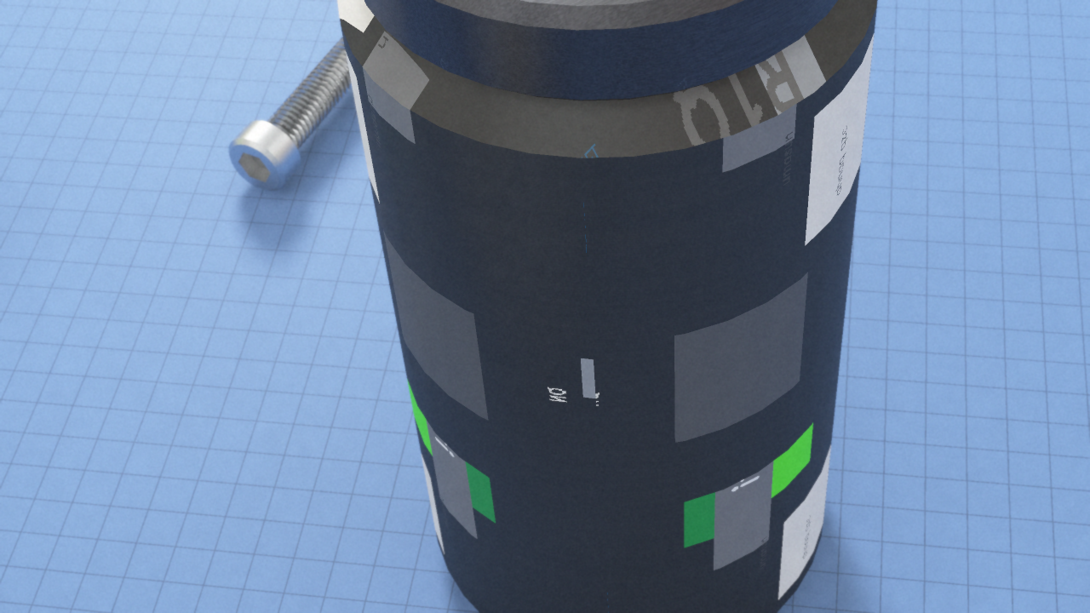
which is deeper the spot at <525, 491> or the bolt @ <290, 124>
The farther one is the bolt @ <290, 124>.
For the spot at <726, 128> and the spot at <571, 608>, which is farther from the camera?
It's the spot at <571, 608>.
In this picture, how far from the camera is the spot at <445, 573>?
I'd estimate 335 millimeters.
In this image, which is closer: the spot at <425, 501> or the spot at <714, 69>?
It looks like the spot at <714, 69> is nearer.
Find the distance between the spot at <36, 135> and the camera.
Somewhere near 425 millimeters.
